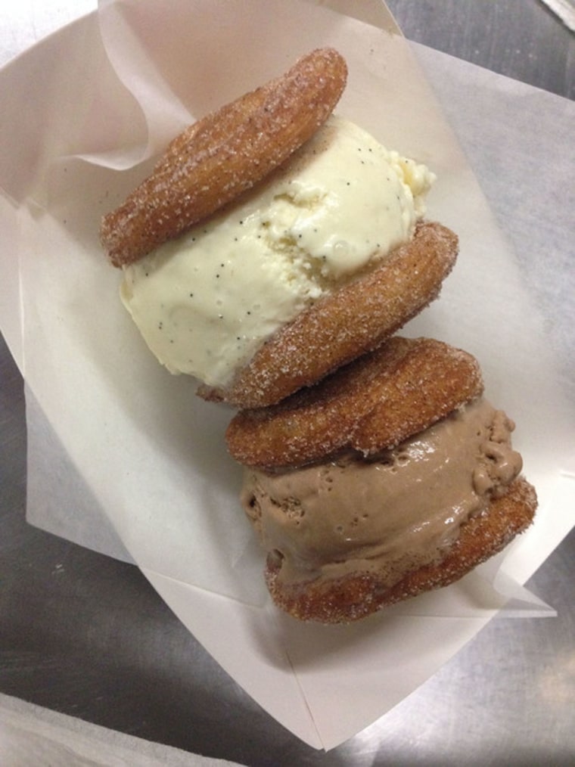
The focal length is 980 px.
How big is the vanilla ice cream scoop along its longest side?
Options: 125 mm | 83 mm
83 mm
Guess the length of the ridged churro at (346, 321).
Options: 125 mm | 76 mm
76 mm
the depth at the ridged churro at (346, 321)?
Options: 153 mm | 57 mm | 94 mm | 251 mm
251 mm
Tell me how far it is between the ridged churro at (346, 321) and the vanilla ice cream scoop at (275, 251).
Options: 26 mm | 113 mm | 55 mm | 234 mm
26 mm
